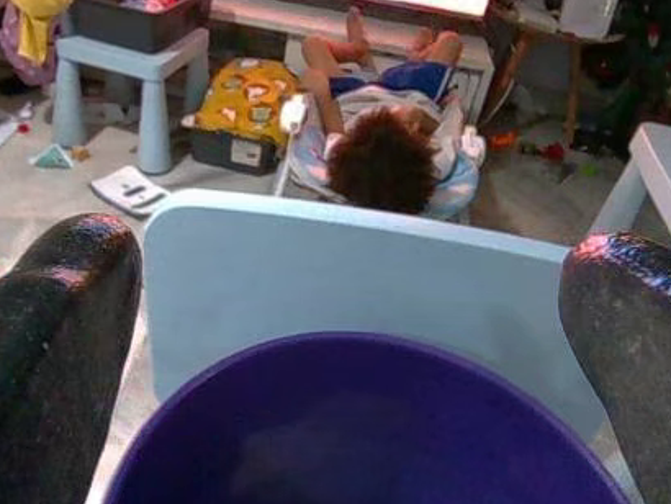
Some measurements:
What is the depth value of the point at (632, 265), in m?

It's 0.090 m away.

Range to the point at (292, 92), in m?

Roughly 1.629 m from the viewpoint.

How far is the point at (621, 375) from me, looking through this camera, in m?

Approximately 0.090 m.

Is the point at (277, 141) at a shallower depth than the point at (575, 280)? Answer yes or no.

no

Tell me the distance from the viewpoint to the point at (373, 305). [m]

Estimated at 0.479 m.

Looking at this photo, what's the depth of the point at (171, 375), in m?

0.511 m from the camera.

